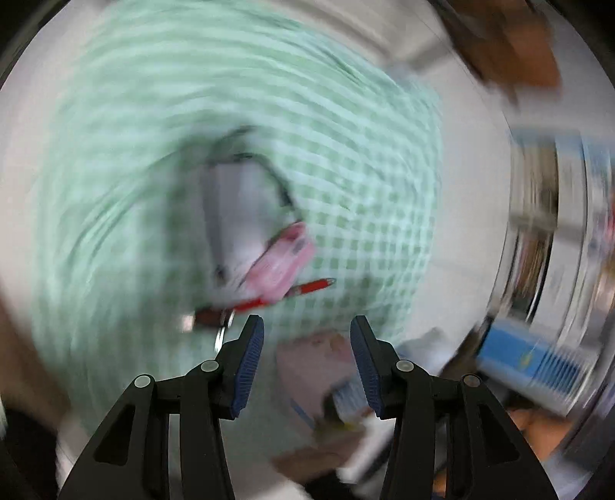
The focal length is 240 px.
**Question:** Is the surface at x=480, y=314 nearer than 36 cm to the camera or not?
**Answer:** no

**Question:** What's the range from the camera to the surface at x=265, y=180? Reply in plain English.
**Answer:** I'd estimate 26.4 cm.

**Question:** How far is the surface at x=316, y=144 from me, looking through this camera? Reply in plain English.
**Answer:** Looks like 28.6 cm.

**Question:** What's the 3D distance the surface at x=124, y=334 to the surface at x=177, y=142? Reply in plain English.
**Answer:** About 23.4 cm apart.

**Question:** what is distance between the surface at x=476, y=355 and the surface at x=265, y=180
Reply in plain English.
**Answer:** My estimate is 113.7 cm.

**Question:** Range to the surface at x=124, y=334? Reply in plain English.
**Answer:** The depth is 22.0 cm.

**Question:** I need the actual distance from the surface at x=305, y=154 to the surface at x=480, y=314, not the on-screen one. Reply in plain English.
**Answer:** About 93.6 cm apart.

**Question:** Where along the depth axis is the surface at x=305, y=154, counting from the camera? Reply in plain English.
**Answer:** The depth is 28.2 cm.

